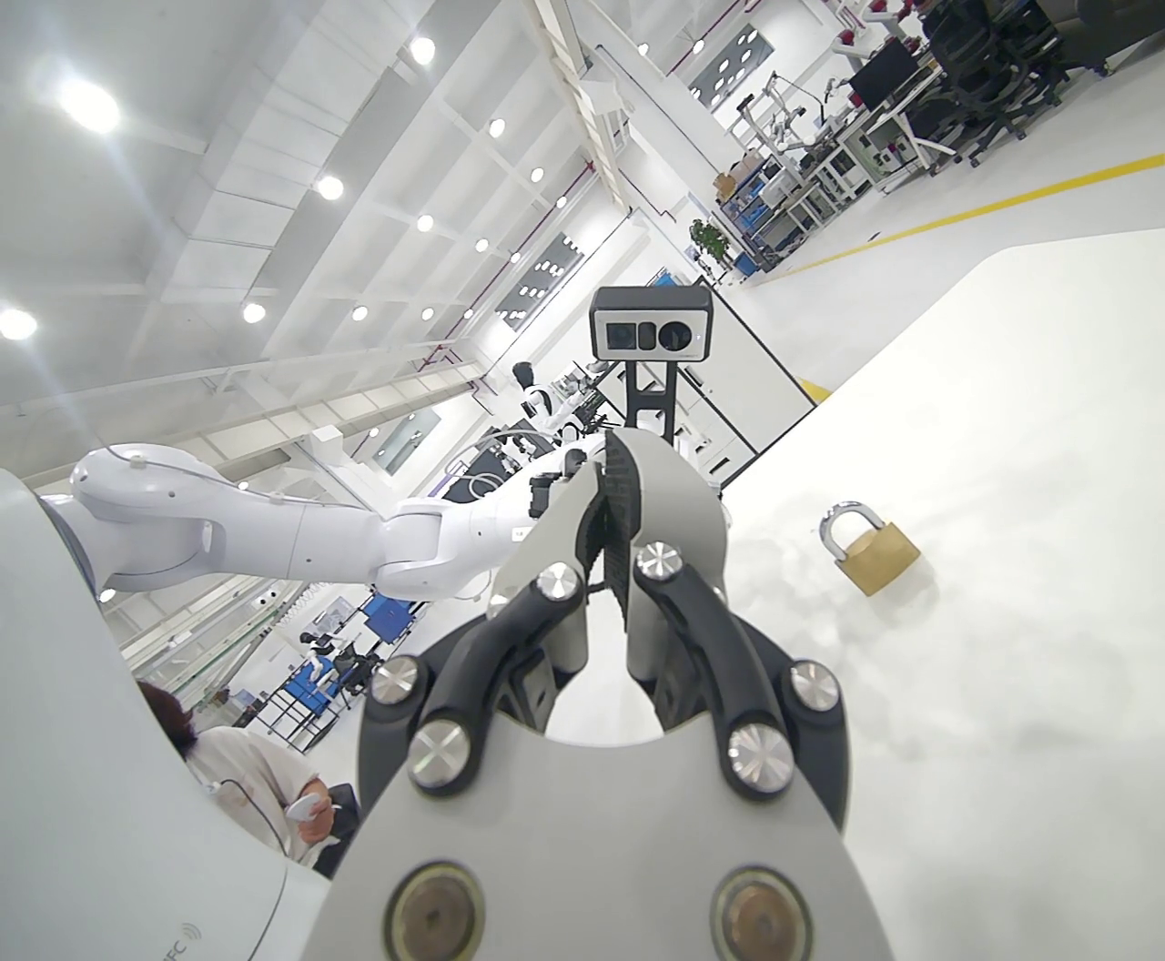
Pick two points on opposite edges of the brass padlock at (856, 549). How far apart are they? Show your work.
Physical size ~ 3.9 cm
Endpoints: (839, 566), (885, 523)
Size in the image = sqrt((885 - 839)**2 + (566 - 523)**2) = 63 px
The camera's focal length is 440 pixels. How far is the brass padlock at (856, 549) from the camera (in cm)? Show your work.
Distance = focal length * physical size / size in the image = 440 * 3.9 / 63 = 27.2 cm
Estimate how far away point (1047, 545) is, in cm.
21.2
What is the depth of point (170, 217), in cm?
260.6
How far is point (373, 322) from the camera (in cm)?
522.0
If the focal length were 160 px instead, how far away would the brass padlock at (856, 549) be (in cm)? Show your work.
Distance = focal length * physical size / size in the image = 160 * 3.9 / 63 = 9.9 cm
